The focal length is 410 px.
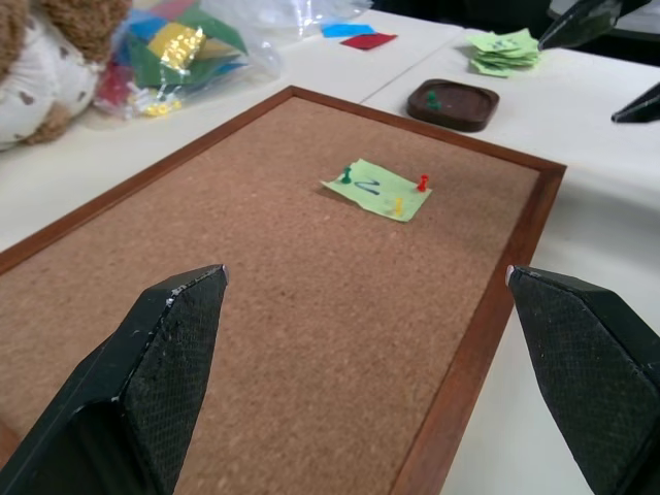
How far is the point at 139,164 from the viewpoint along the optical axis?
1.171ft

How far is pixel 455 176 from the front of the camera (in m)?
0.337

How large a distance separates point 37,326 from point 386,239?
0.717 ft

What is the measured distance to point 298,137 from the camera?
38.1cm

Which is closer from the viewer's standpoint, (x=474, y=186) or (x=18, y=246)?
(x=18, y=246)

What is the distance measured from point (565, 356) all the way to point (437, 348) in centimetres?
14.6

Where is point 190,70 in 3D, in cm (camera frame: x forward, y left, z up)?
(43.2, 14.8, 18.7)

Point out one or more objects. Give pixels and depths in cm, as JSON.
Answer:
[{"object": "dark reddish-brown tray", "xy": [453, 102], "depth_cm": 43.9}]

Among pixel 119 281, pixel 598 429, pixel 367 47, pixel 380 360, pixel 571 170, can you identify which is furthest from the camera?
pixel 367 47

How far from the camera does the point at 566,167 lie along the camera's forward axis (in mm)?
344

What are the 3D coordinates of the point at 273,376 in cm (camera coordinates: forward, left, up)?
(20.8, 2.8, -6.8)

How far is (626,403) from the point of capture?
0.062 metres

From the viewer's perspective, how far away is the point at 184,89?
16.99 inches

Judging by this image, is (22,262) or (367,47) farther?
(367,47)

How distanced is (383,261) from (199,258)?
0.119m

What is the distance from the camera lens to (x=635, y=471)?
6.0 cm

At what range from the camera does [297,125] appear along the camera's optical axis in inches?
15.71

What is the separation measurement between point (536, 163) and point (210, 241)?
279 mm
